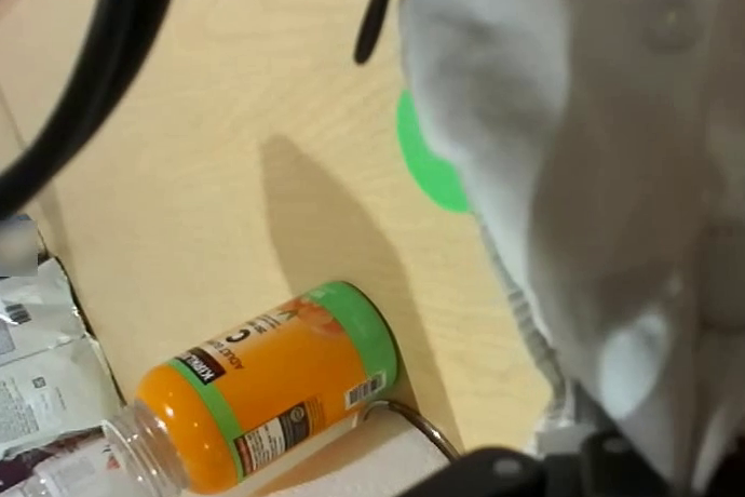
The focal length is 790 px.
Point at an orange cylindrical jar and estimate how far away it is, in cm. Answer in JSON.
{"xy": [284, 374], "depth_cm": 49.5}
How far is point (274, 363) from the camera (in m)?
0.494
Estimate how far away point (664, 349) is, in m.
0.125
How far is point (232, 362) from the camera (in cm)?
48.5
